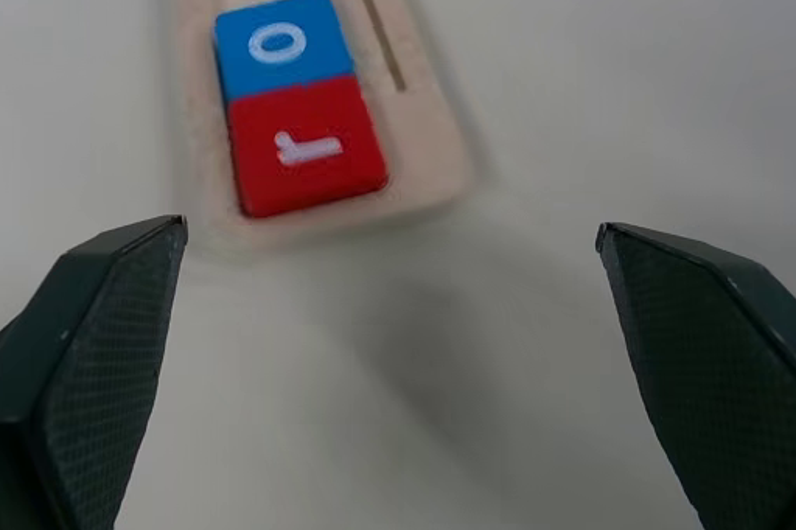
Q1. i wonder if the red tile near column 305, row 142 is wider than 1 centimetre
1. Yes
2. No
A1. 1

